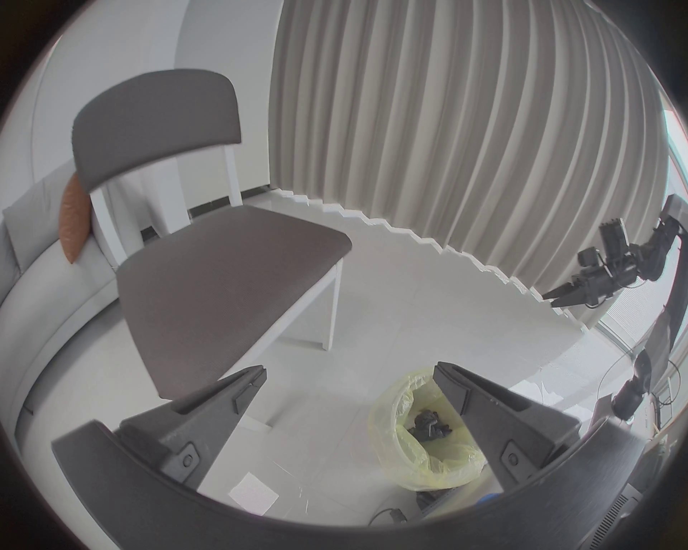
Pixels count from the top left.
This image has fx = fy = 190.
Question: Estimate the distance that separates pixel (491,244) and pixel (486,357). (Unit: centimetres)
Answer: 86.9 centimetres.

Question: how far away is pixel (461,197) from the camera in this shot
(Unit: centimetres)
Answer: 106.6 centimetres.

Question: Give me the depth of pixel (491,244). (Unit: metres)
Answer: 1.123 metres.

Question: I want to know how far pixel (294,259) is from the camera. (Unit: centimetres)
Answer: 29.4 centimetres.

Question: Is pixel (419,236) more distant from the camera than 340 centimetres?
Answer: No.

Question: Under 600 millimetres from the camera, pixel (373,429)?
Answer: Yes.

